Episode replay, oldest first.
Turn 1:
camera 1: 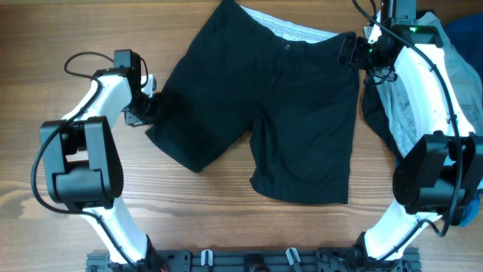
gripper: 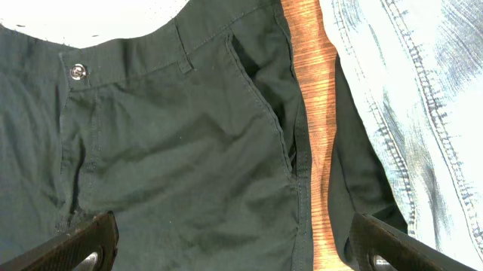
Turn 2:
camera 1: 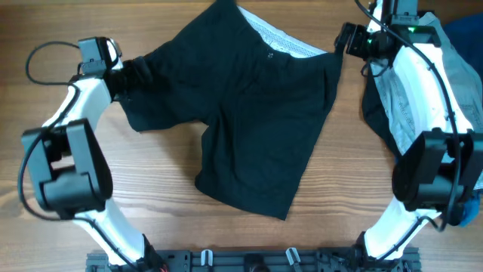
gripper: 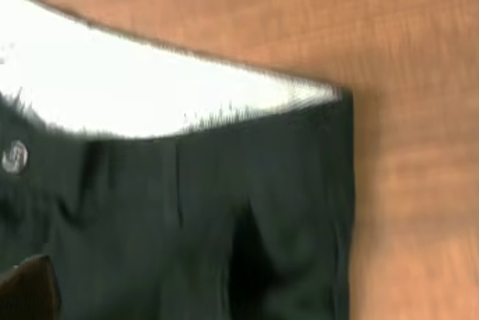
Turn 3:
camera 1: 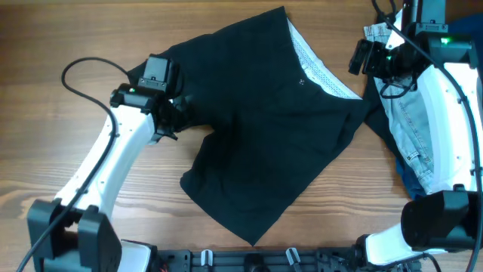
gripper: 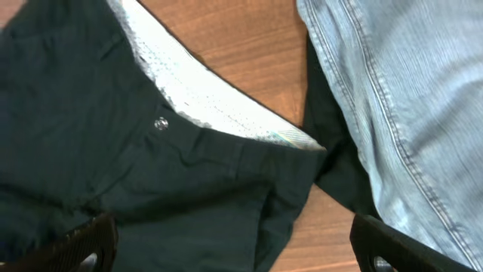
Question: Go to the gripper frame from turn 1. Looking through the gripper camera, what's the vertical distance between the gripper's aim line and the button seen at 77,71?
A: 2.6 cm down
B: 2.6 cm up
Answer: B

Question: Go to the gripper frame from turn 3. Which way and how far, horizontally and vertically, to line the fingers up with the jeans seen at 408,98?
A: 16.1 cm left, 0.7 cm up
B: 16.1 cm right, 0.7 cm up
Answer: B

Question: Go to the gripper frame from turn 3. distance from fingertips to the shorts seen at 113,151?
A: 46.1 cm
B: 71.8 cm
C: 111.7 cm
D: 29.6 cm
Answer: D

